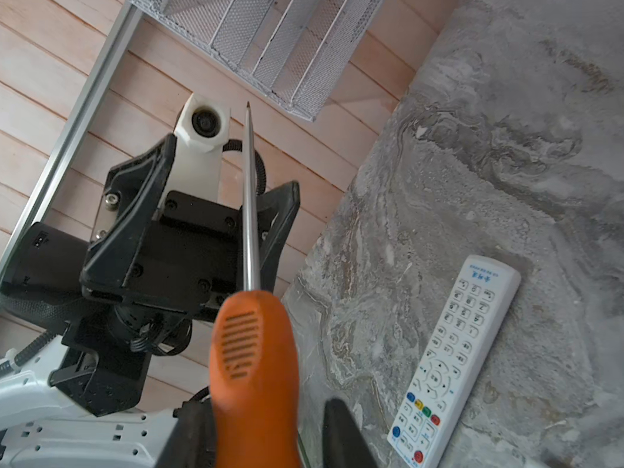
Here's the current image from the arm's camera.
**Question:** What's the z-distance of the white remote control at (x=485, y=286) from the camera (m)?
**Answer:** around 0.341 metres

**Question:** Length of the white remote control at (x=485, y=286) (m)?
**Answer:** around 0.180 metres

